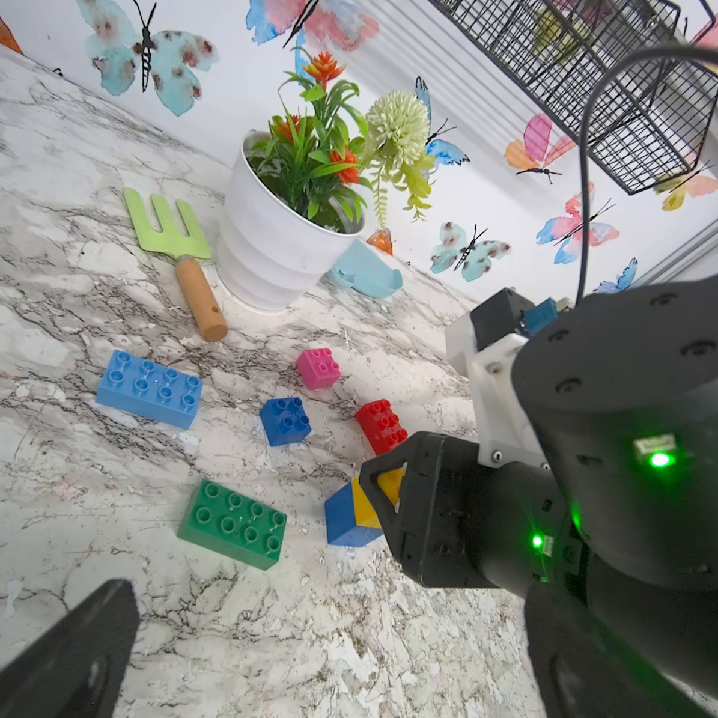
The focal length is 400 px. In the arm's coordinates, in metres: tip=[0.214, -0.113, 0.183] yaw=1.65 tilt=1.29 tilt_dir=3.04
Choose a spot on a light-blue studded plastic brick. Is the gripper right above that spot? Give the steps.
Light-blue studded plastic brick: pixel (147, 389)
Going straight down, the gripper lands at: (141, 696)
Error right in the picture ≈ -0.049 m
Error up in the picture ≈ 0.150 m
Picture right, in the arm's axes = (cos(yaw), sin(yaw)) = (cos(1.65), sin(1.65)) = (-0.079, 0.997)
Picture up, in the arm's axes = (-sin(yaw), cos(yaw)) = (-0.997, -0.079)
Move = error right · picture right + error up · picture up = -0.049 · (-0.079, 0.997) + 0.150 · (-0.997, -0.079) = (-0.146, -0.061) m
New position = tip + move = (0.214, -0.113) + (-0.146, -0.061) = (0.068, -0.174) m
Distance to move = √((-0.146)² + (-0.061)²) = 0.158 m
Lined up (within 0.02 m)? 0.158 ≥ 0.02, so no
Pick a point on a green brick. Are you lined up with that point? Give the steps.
Green brick: pixel (231, 524)
Going straight down, the gripper lands at: (141, 696)
Error right in the picture ≈ 0.025 m
Error up in the picture ≈ 0.081 m
Picture right, in the arm's axes = (cos(yaw), sin(yaw)) = (cos(1.65), sin(1.65)) = (-0.079, 0.997)
Picture up, in the arm's axes = (-sin(yaw), cos(yaw)) = (-0.997, -0.079)
Move = error right · picture right + error up · picture up = 0.025 · (-0.079, 0.997) + 0.081 · (-0.997, -0.079) = (-0.083, 0.019) m
New position = tip + move = (0.214, -0.113) + (-0.083, 0.019) = (0.131, -0.094) m
Distance to move = √((-0.083)² + 0.019²) = 0.085 m
Lined up (within 0.02 m)? 0.085 ≥ 0.02, so no
